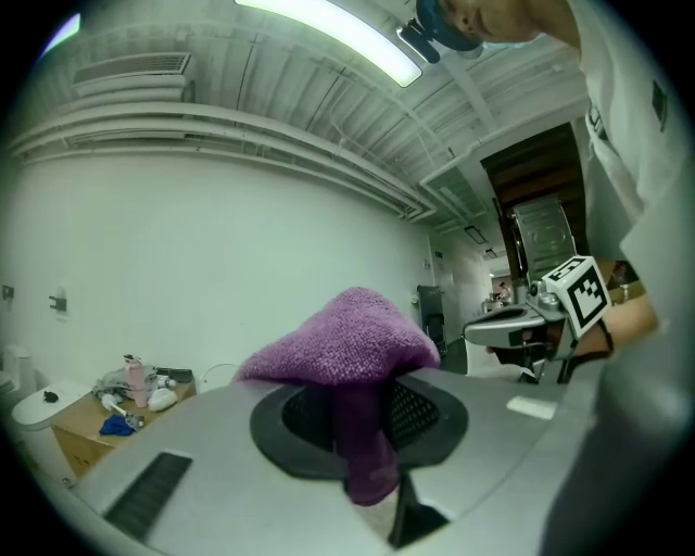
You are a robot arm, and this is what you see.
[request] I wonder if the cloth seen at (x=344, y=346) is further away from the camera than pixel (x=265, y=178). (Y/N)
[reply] N
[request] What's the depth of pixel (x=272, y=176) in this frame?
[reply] 1.4 m
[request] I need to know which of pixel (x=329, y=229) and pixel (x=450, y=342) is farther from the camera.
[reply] Pixel (x=450, y=342)
